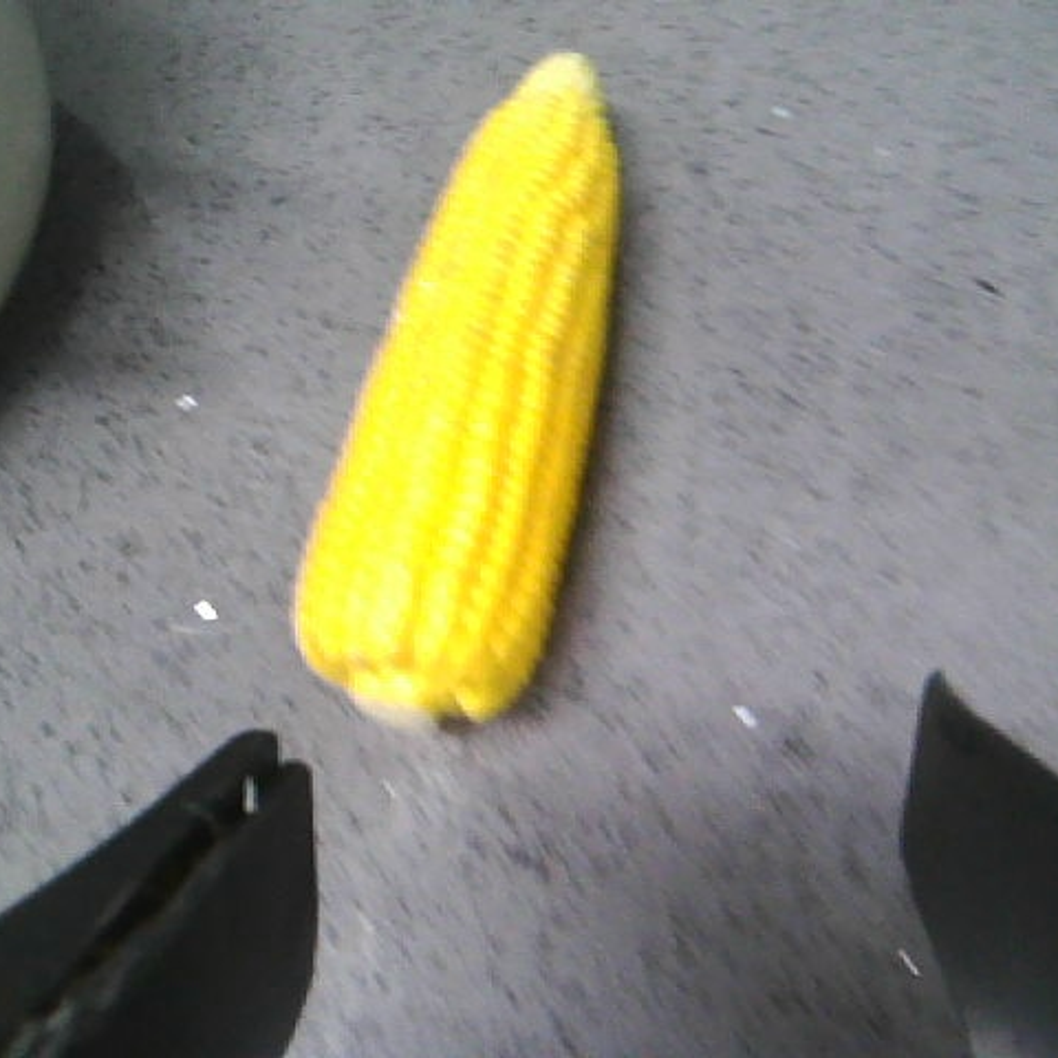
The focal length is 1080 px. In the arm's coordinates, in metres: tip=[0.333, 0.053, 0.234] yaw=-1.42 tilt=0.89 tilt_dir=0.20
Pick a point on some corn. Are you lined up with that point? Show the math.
Corn: at (439, 538)
Spot straight below the gripper: (651, 961)
Offset right in the picture ~ -0.037 m
Offset up in the picture ~ 0.071 m
Picture right, in the arm's axes = (cos(yaw), sin(yaw)) = (cos(-1.42), sin(-1.42)) = (0.150, -0.989)
Picture up, in the arm's axes = (-sin(yaw), cos(yaw)) = (0.989, 0.150)
Move = offset right * picture right + offset up * picture up = -0.037 * (0.150, -0.989) + 0.071 * (0.989, 0.150) = (0.065, 0.047) m
New position = tip + move = (0.333, 0.053) + (0.065, 0.047) = (0.398, 0.100) m
Distance to move = sqrt(0.065**2 + 0.047**2) = 0.080 m
Lined up (within 0.02 m)? 0.080 >= 0.02, so no
